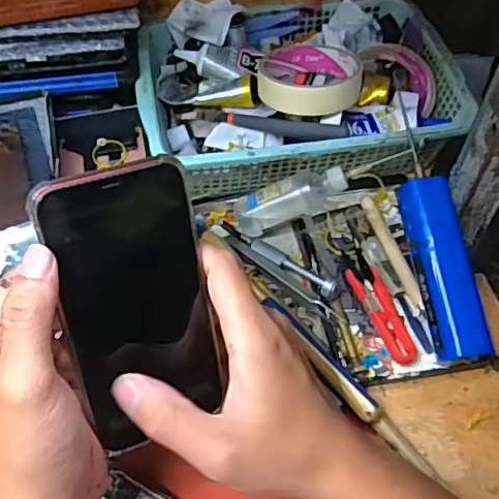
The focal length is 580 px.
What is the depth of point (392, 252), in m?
0.46
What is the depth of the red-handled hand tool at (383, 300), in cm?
44.5
